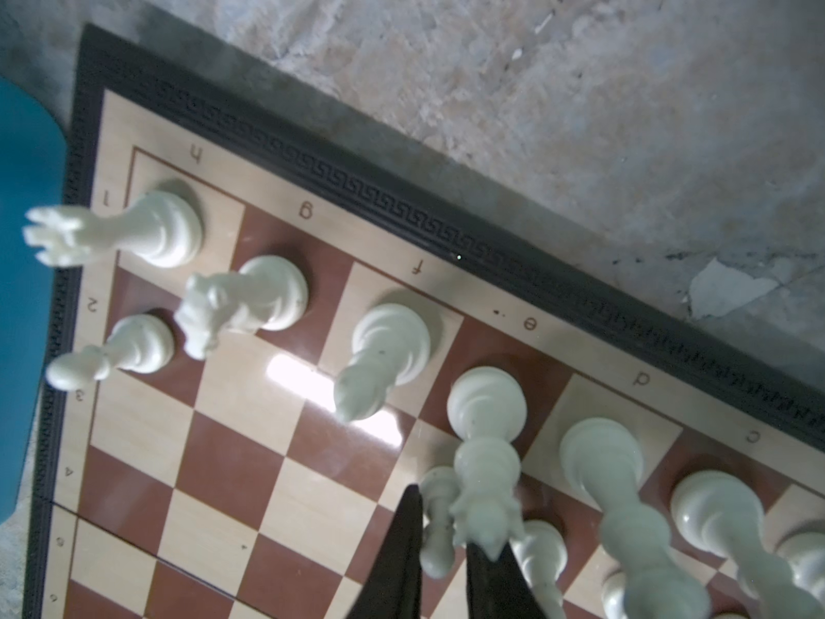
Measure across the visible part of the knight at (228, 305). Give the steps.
True size ≈ 2.9 cm
Edges: (178, 324), (304, 277)
Size in pixels = sqrt((304 - 178)^2 + (324 - 277)^2) = 134 px
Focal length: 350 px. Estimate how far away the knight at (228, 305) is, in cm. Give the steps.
Distance = focal length * true size / size in pixels = 350 * 2.9 / 134 = 7.6 cm
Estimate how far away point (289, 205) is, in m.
0.088
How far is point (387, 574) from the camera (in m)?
0.067
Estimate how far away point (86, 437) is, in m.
0.114
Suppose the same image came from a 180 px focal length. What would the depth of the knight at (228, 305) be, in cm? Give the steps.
Distance = focal length * true size / size in pixels = 180 * 2.9 / 134 = 3.9 cm
